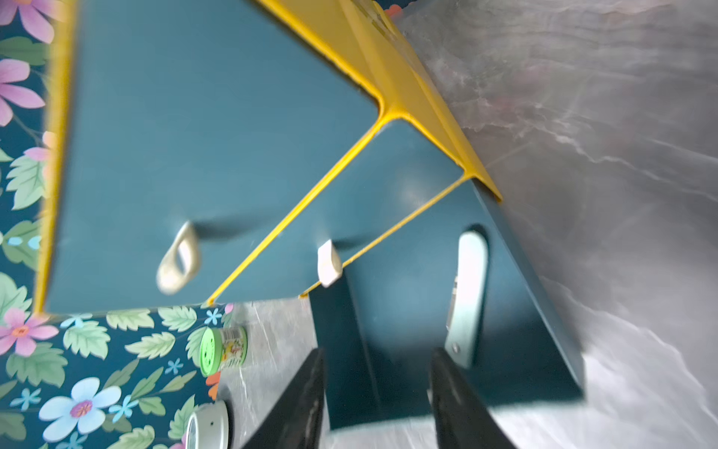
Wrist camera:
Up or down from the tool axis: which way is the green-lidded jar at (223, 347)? Down
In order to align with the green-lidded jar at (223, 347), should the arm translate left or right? left
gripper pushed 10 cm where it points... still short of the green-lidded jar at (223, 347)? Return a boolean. True
